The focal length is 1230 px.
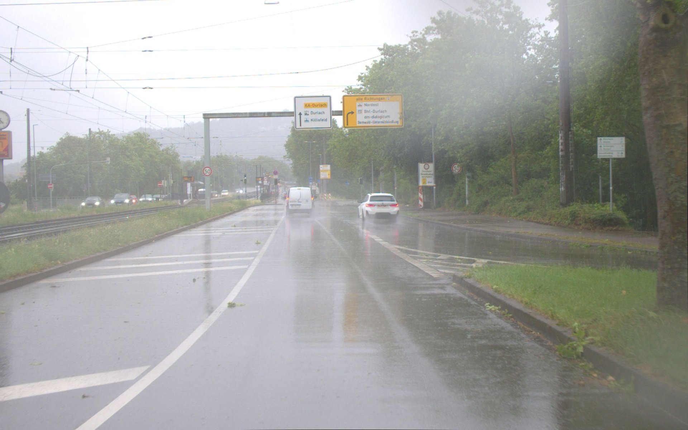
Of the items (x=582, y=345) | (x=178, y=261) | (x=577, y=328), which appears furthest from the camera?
(x=178, y=261)

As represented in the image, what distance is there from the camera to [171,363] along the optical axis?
427 inches

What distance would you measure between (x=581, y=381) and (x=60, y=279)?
12.8 meters

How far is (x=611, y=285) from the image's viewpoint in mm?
18183

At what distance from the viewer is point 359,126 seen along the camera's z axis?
74005 mm

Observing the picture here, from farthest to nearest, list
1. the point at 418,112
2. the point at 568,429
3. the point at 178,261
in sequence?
the point at 418,112 > the point at 178,261 > the point at 568,429

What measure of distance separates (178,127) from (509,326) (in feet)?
201

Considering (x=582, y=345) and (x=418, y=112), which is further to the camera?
(x=418, y=112)

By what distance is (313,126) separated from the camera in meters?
73.9

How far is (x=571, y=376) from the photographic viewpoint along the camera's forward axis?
32.9 ft

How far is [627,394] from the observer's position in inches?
366

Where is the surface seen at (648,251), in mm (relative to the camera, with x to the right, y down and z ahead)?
(8154, 1085, 32612)

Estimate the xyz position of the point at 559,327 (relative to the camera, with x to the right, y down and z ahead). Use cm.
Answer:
(224, 120, 1264)

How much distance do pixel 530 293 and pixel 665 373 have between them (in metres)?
6.69

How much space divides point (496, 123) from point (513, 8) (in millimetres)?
9619

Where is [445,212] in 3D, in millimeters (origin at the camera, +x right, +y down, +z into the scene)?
(6275, 116, 74072)

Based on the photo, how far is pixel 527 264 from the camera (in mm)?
21651

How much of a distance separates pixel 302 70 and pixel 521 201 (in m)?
19.8

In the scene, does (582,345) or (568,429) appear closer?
(568,429)

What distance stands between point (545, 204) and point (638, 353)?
149 feet

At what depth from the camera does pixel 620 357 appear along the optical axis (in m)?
10.4

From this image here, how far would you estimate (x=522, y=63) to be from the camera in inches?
2365

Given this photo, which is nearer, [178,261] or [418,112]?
[178,261]
